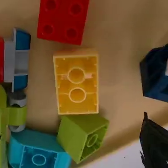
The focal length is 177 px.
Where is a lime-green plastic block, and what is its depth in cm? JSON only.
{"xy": [76, 136], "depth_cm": 14.3}
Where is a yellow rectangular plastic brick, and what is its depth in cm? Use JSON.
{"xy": [77, 84], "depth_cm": 13.2}
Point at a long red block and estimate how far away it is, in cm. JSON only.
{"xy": [65, 6], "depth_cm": 11.5}
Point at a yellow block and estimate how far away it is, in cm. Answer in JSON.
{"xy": [77, 98], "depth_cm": 13.6}
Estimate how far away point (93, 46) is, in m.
0.145
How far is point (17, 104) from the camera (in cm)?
14.4
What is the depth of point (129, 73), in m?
0.152
